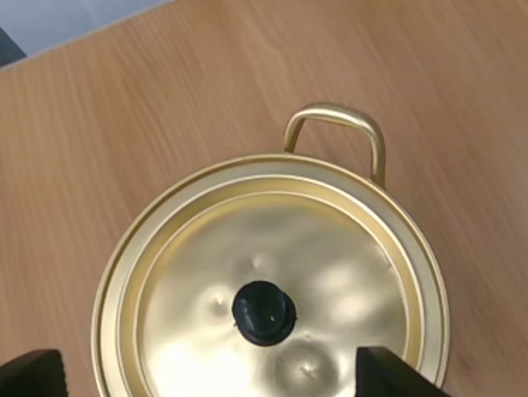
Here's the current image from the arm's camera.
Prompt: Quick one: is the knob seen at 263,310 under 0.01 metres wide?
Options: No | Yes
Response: No

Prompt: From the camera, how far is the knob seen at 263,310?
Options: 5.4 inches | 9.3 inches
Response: 9.3 inches

